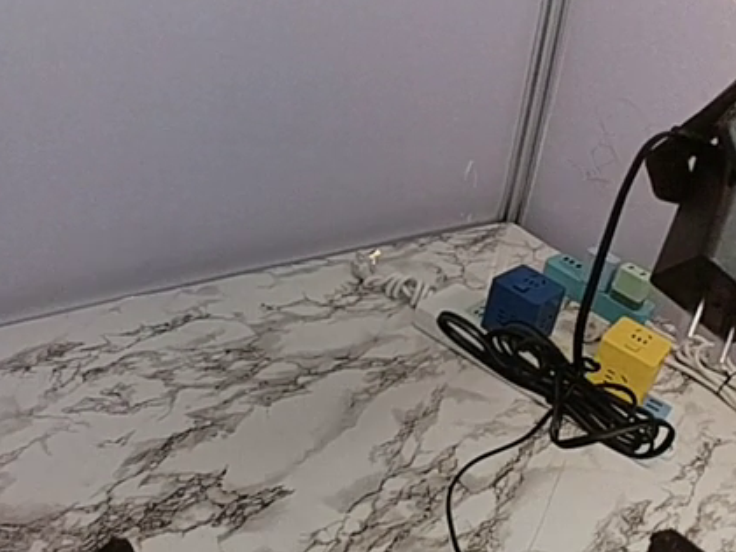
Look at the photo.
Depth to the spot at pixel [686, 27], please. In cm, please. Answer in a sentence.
The distance from the camera to the spot at pixel [686, 27] is 65.8 cm.
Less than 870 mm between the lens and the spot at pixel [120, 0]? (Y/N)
Y.
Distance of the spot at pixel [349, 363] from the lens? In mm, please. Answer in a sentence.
From the viewpoint of this photo, the spot at pixel [349, 363] is 588 mm away.
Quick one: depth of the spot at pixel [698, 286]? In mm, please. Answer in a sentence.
Relative to the camera, the spot at pixel [698, 286] sits at a depth of 139 mm.
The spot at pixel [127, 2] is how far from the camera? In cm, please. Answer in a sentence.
The spot at pixel [127, 2] appears at a camera distance of 51.7 cm.
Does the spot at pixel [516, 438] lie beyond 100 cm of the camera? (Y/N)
N.
